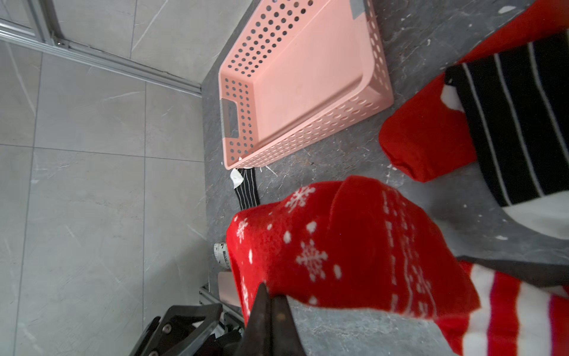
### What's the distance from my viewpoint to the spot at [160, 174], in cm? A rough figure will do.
71 cm

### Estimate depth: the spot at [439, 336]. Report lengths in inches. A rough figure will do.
8 in

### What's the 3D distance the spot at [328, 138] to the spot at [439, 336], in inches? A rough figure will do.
10 in

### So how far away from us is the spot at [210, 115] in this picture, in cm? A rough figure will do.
68 cm

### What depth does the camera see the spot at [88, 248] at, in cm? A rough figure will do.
57 cm

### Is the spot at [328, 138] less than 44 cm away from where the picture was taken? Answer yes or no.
yes

